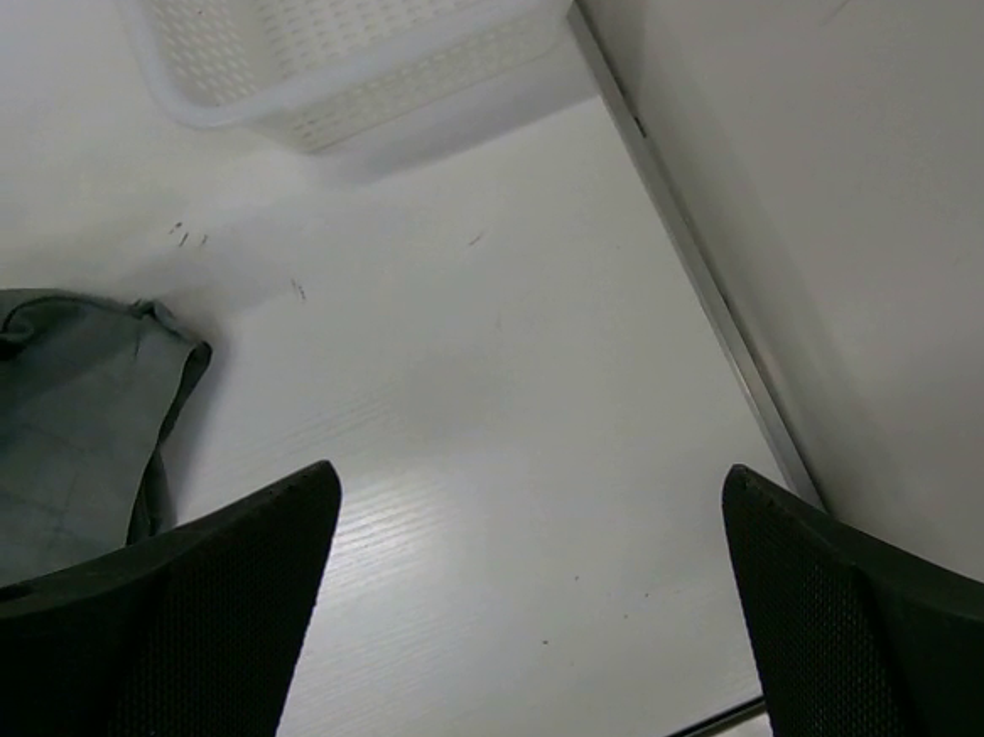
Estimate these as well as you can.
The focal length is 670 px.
Question: From the fingertips, how far forward (along the gripper axis) is the clothing?
Answer: 16.3 cm

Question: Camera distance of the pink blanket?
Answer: I'd need a view that shows the pink blanket, and this one doesn't.

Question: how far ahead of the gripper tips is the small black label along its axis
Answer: No small black label in view, so I can't say.

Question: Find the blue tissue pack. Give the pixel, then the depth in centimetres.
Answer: There isn't a blue tissue pack in this view.

